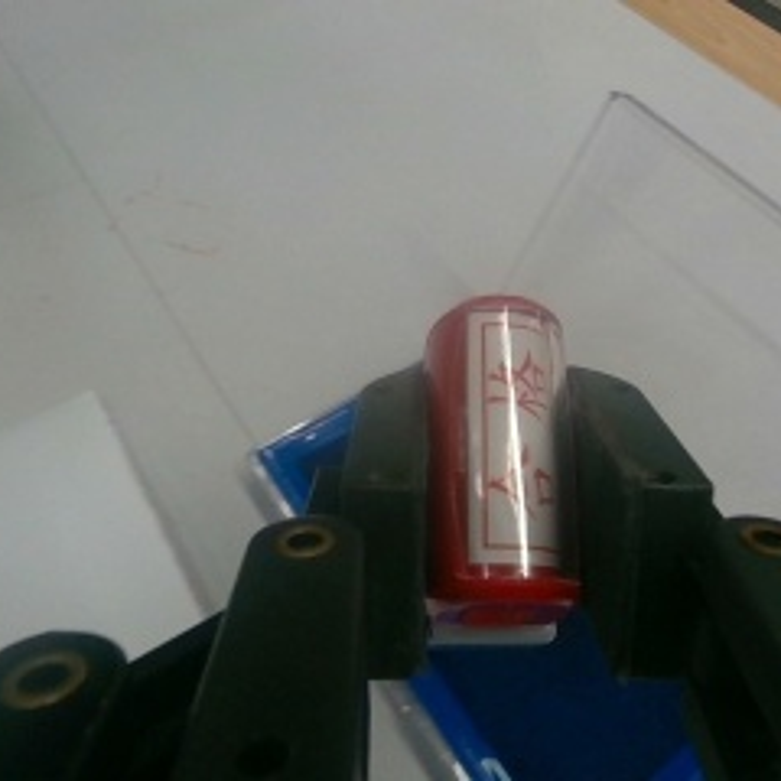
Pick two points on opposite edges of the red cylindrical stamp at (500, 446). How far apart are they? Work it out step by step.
Actual size ≈ 4.4 cm
Edges: (496, 297), (505, 622)
Apparent size = √((505 − 496)² + (622 − 297)²) = 325 px
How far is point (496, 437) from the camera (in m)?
0.092
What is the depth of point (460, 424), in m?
0.094
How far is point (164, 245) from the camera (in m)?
0.261
